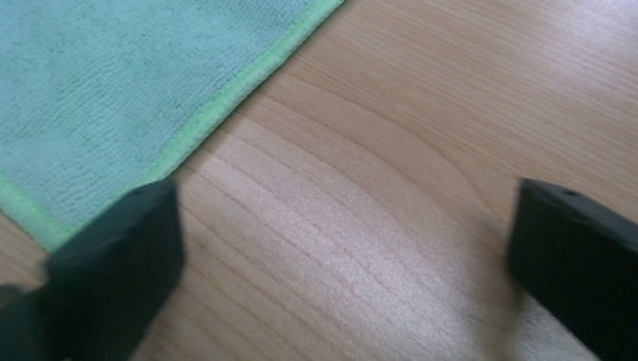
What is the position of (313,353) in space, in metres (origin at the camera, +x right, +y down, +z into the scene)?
(-0.001, 0.042, 0.089)

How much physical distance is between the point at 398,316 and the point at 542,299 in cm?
3.2

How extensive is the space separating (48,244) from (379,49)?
12.1cm

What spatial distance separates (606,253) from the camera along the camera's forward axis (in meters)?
0.062

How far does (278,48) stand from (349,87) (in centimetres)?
3.1

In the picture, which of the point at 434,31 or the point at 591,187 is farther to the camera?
the point at 434,31

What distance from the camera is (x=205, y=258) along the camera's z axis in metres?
0.099

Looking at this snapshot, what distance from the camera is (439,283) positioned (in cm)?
9.7

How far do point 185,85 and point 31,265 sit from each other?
0.070 metres

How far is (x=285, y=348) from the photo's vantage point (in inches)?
3.53

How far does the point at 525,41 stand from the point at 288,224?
0.364 ft

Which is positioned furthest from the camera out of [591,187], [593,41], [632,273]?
[593,41]

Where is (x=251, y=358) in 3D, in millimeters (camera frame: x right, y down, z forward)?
(-16, 43, 89)

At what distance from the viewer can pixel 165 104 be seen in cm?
12.2

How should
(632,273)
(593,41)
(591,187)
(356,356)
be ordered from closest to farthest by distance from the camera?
1. (632,273)
2. (356,356)
3. (591,187)
4. (593,41)

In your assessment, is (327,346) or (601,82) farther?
(601,82)

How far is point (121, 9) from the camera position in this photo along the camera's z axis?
0.137m

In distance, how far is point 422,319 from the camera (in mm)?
93

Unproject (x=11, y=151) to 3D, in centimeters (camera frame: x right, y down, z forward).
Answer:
(-9.7, -0.9, 11.3)

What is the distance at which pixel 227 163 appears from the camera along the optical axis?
11.2 centimetres

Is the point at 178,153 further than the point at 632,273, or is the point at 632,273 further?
the point at 178,153

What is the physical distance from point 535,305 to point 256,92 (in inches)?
4.04

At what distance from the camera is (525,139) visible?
0.382 feet
